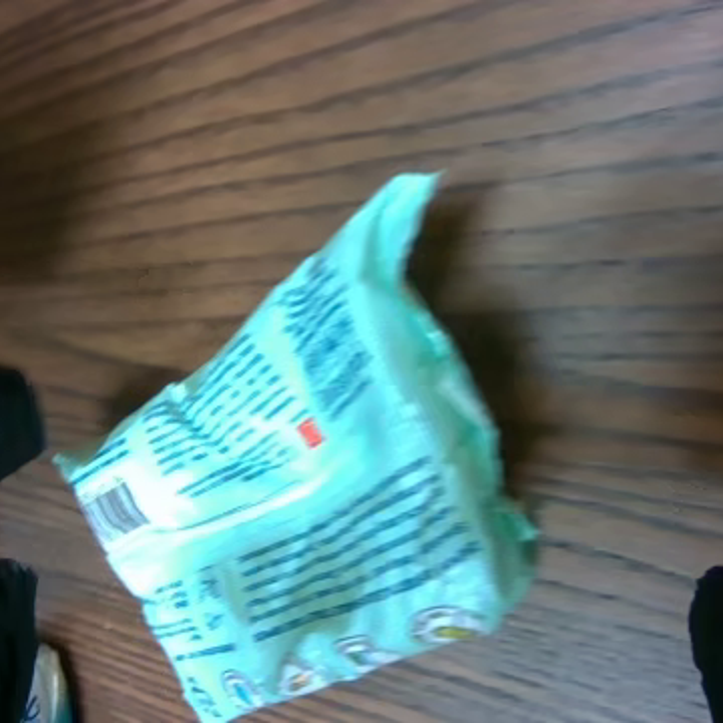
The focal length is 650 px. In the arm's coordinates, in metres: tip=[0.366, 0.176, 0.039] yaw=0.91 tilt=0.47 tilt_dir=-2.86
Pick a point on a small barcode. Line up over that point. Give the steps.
Small barcode: pixel (115, 515)
Spot straight below the gripper: (410, 557)
Error right in the picture ~ -0.074 m
Error up in the picture ~ -0.008 m (measured in the arm's xy plane; from this camera angle, the point appears above the landing spot)
Picture right, in the arm's axes = (cos(yaw), sin(yaw)) = (cos(0.91), sin(0.91)) = (0.614, 0.790)
Picture up, in the arm's axes = (-sin(yaw), cos(yaw)) = (-0.790, 0.614)
Move = error right * picture right + error up * picture up = -0.074 * (0.614, 0.790) + (-0.008) * (-0.790, 0.614) = (-0.039, -0.063) m
New position = tip + move = (0.366, 0.176) + (-0.039, -0.063) = (0.327, 0.113) m
Distance to move = sqrt((-0.039)**2 + (-0.063)**2) = 0.074 m
Lined up before moving (within 0.02 m)? 0.074 >= 0.02, so no
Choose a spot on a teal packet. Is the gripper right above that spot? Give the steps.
Teal packet: pixel (312, 531)
Spot straight below the gripper: (410, 557)
Error right in the picture ~ -0.022 m
Error up in the picture ~ -0.002 m
Picture right, in the arm's axes = (cos(yaw), sin(yaw)) = (cos(0.91), sin(0.91)) = (0.614, 0.790)
Picture up, in the arm's axes = (-sin(yaw), cos(yaw)) = (-0.790, 0.614)
Move = error right * picture right + error up * picture up = -0.022 * (0.614, 0.790) + (-0.002) * (-0.790, 0.614) = (-0.012, -0.019) m
New position = tip + move = (0.366, 0.176) + (-0.012, -0.019) = (0.354, 0.157) m
Distance to move = sqrt((-0.012)**2 + (-0.019)**2) = 0.022 m
Lined up (within 0.02 m)? 0.022 >= 0.02, so no
